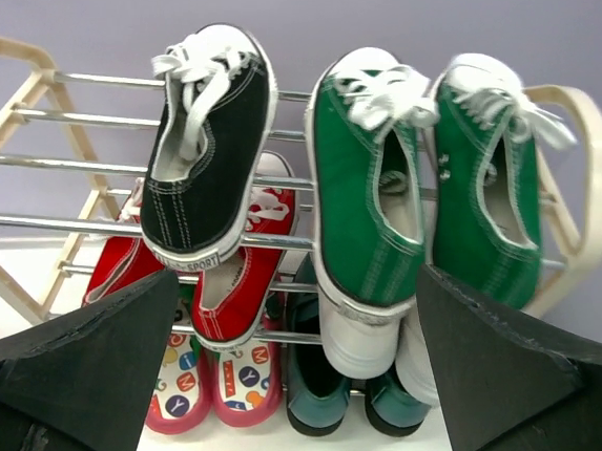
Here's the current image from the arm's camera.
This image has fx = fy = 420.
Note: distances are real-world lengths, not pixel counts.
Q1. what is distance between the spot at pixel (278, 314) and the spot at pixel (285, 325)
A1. 1.7 cm

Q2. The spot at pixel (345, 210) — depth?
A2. 24.5 cm

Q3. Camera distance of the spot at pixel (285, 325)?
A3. 53.4 cm

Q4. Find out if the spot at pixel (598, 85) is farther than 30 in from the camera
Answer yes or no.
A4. No

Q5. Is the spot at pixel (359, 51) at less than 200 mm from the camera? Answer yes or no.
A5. No

